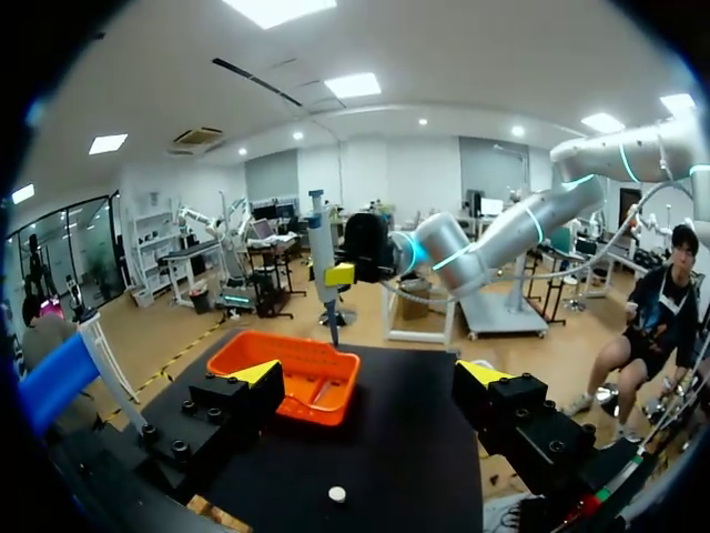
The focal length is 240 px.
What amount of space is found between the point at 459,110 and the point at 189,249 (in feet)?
14.702

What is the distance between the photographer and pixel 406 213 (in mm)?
4859

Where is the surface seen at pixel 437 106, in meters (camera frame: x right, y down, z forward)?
(1.029, -2.497, 2.644)

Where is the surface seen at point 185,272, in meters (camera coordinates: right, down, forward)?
(-3.592, -0.107, 3.674)

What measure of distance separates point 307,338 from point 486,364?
1.452 metres

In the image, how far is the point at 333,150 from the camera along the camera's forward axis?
478.3cm

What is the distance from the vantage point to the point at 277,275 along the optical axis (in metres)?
2.838

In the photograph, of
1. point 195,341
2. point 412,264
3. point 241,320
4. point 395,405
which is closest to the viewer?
point 395,405

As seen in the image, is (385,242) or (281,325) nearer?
(385,242)

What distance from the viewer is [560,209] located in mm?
352

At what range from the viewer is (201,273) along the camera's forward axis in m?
4.170

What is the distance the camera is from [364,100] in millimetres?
2705

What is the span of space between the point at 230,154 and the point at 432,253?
5.541 meters

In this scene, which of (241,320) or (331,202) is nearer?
(241,320)

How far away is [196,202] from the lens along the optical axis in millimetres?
3997

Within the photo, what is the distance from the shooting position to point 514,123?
2.736 meters

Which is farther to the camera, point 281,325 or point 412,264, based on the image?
point 281,325

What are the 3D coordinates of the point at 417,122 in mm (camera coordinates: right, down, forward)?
(906, -2766, 3476)

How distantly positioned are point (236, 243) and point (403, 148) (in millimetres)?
3784

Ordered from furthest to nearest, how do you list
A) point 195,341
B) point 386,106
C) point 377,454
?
point 386,106 → point 195,341 → point 377,454

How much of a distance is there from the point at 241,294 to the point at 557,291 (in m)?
4.048

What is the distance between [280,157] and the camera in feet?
16.592

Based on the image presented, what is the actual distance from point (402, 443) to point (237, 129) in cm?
445.6
